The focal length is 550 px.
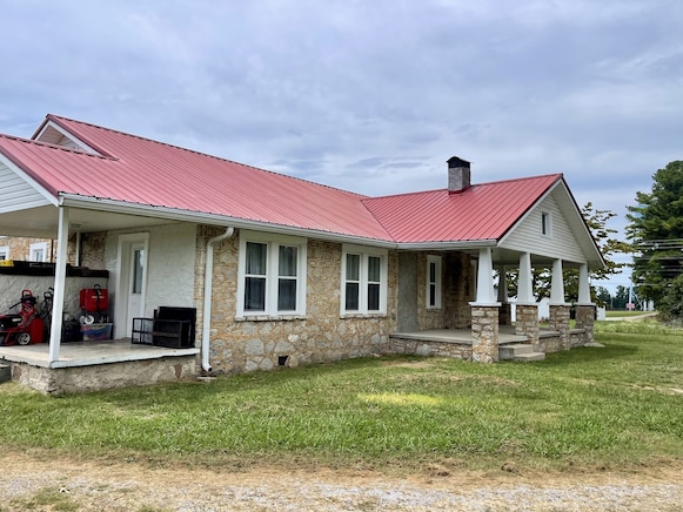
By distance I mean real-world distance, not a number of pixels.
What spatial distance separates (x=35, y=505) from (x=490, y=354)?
32.6ft

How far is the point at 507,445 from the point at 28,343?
8465 millimetres

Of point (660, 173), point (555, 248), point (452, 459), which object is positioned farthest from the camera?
point (660, 173)

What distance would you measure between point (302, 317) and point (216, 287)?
2.24m

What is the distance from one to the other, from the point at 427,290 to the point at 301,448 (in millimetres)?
10735

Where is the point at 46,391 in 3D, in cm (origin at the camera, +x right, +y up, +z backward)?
(-404, -186, -753)

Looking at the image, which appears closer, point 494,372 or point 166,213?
point 166,213

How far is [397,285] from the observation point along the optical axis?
14.5 metres

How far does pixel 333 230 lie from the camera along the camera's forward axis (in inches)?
465

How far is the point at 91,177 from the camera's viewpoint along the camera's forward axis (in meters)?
8.54

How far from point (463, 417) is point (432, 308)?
9314 millimetres

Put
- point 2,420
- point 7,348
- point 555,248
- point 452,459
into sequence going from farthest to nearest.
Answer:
point 555,248, point 7,348, point 2,420, point 452,459

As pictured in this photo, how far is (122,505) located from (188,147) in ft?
36.8

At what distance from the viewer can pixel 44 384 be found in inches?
300

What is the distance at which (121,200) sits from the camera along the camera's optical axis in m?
7.97

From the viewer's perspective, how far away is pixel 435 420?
21.0ft

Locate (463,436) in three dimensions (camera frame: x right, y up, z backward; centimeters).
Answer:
(129, -191, -575)

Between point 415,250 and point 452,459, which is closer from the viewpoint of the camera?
point 452,459

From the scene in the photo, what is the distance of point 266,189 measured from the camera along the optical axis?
43.3 feet

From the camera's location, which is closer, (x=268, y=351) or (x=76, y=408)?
(x=76, y=408)

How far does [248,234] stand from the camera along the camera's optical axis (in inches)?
407

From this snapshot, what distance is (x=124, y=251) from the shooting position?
11.0 m

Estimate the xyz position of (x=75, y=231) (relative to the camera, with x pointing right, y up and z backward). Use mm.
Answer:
(-5785, 524, -11944)
